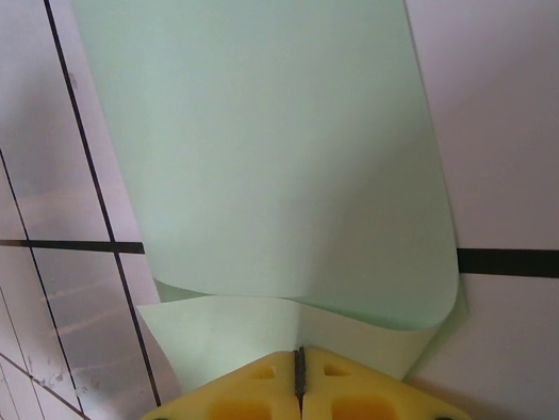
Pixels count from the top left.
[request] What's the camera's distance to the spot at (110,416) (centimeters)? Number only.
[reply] 20.1
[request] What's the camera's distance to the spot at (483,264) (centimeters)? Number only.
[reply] 6.2
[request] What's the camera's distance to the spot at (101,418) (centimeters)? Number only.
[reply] 21.2
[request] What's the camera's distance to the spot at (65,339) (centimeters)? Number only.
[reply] 21.9
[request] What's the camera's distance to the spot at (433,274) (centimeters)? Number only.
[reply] 6.7
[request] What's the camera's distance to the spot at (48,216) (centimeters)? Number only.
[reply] 18.7
